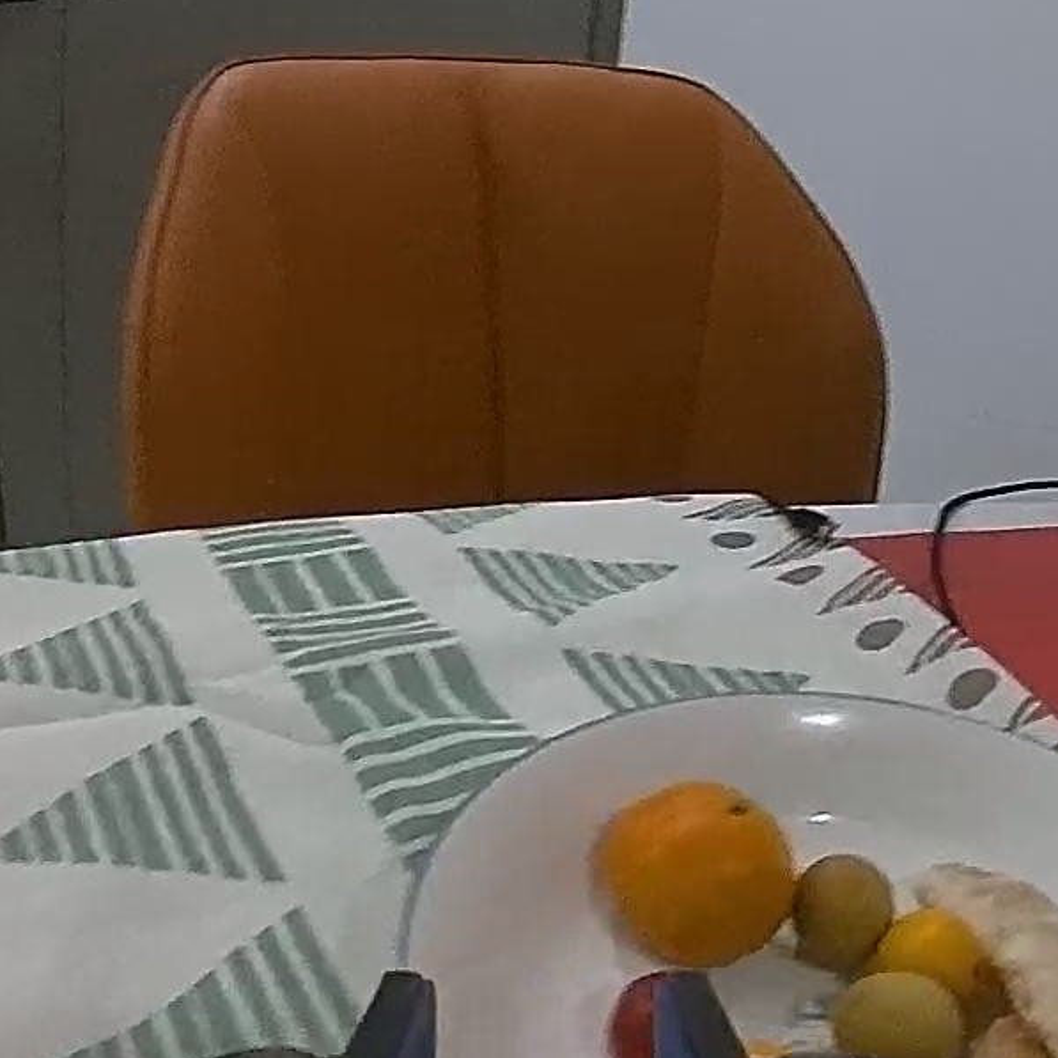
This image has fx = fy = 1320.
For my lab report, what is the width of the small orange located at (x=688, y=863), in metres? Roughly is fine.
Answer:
approximately 0.04 metres
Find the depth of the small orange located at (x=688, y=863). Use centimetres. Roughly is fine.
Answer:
approximately 29 centimetres
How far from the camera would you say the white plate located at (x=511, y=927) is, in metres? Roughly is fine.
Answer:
approximately 0.28 metres
